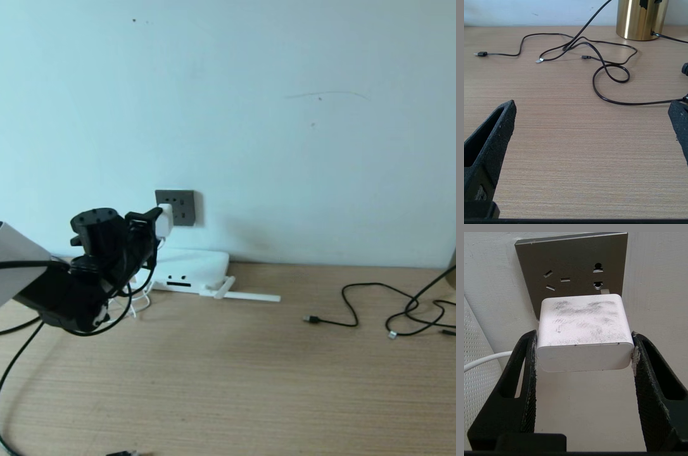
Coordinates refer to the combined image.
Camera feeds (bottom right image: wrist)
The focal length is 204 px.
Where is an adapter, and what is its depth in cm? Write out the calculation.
Pixel: (584, 332)
Endpoints: (537, 335), (630, 330)
Size in the image = sqrt((630 - 537)^2 + (335 - 330)^2) = 93 px
True size: about 5.4 cm
Distance = focal length * true size / size in the image = 204 * 5.4 / 93 = 11.8 cm
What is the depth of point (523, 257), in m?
0.163
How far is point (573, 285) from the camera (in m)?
0.181
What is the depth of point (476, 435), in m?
0.073
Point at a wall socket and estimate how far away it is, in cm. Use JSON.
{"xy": [572, 276], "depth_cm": 17.4}
